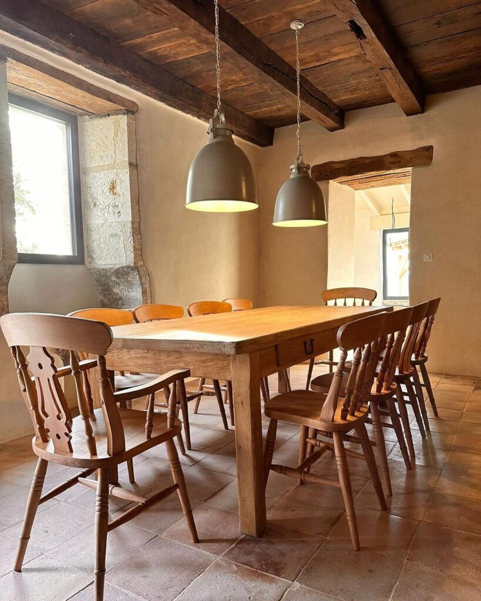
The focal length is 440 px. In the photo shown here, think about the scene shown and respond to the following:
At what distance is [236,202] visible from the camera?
2.62 meters

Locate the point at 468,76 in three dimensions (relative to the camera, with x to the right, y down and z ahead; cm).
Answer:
(211, -207, 410)

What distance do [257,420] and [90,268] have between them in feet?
8.36

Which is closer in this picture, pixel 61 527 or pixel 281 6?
pixel 61 527

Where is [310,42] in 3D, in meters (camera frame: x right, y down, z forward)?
(0.54, -1.99, 3.42)

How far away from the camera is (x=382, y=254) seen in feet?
29.1

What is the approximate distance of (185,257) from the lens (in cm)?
437

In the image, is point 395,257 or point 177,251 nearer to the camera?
point 177,251

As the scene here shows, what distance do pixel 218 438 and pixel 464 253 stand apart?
3156 millimetres

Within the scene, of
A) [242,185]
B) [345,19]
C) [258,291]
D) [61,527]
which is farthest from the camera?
[258,291]

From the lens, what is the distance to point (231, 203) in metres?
2.66

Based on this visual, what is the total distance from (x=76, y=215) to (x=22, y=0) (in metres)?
1.50

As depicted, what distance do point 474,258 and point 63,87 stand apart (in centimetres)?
394

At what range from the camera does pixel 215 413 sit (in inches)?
134

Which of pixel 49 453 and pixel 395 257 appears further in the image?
pixel 395 257

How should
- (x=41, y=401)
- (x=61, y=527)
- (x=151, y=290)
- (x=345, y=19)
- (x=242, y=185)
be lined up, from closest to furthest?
(x=41, y=401) → (x=61, y=527) → (x=242, y=185) → (x=345, y=19) → (x=151, y=290)

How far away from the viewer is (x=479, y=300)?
437 centimetres

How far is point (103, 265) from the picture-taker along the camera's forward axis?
373 centimetres

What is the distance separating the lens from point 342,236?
5.60 metres

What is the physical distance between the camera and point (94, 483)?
1586 mm

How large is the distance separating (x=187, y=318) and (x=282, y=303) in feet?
9.53

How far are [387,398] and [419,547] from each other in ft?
2.16

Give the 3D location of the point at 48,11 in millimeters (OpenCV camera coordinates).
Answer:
(-1243, -1872, 2873)
